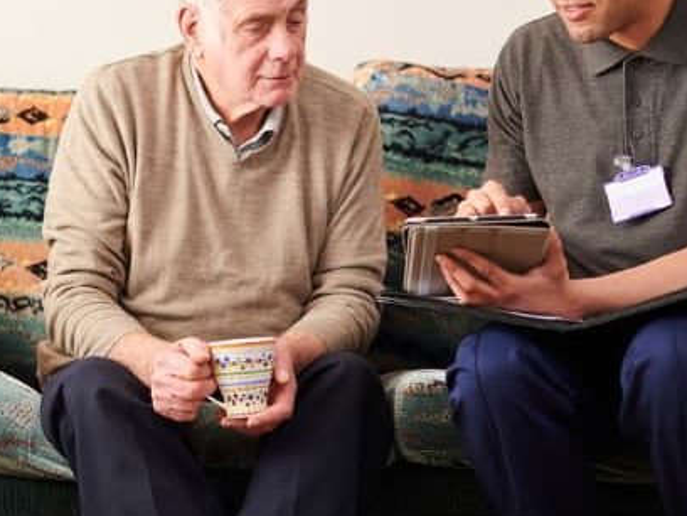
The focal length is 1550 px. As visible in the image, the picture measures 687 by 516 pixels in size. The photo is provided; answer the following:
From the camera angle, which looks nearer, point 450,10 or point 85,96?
point 85,96

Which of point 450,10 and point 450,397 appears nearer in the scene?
point 450,397

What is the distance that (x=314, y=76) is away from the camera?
225 centimetres

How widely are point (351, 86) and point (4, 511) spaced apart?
0.79m

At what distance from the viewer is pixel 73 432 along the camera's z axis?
6.16 feet

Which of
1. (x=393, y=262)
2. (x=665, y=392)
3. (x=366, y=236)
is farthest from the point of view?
(x=393, y=262)

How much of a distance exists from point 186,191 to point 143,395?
13.8 inches

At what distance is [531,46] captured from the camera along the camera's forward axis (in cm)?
225

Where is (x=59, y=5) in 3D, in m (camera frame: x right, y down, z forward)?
(-0.54, -0.48, 2.94)

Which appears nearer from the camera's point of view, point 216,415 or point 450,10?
point 216,415

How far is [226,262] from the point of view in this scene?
2.11 meters

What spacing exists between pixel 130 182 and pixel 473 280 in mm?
515

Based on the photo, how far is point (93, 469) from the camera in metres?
1.82

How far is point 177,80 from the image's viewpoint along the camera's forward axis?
7.17 ft

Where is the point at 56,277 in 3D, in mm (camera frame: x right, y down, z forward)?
(-384, 26, 2058)

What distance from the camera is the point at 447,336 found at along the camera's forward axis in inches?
99.8

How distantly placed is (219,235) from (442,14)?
1.07m

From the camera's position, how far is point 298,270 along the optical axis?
2.13 metres

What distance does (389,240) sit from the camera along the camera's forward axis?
2.60m

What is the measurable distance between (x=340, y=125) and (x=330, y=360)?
1.39 feet

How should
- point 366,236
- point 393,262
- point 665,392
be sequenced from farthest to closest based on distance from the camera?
point 393,262
point 366,236
point 665,392

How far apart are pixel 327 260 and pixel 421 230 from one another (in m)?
0.33

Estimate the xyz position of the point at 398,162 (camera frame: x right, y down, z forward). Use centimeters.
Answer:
(9, -16, 263)
